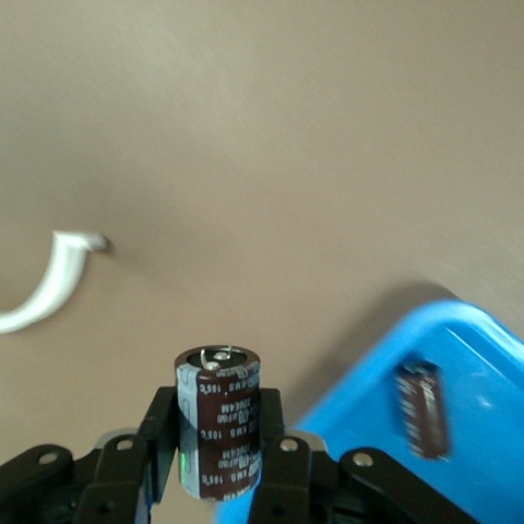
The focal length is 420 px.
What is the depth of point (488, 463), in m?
0.31
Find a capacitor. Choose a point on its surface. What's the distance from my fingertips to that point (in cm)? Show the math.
Where the fingertips would meet: at (217, 426), depth ≈ 16.4 cm
Capacitor: at (219, 420), depth ≈ 14.3 cm
Ahead = object depth − fingertip depth = 14.3 − 16.4 = -2.1 cm
Right of the fingertips ≈ 0.2 cm
Down from the fingertips ≈ -1.0 cm
Total distance = √(ahead² + right² + down²) = √((-2.1)² + 0.2² + (-1.0)²) = 2.3 cm
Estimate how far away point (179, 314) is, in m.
0.34
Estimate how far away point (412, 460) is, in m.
0.32
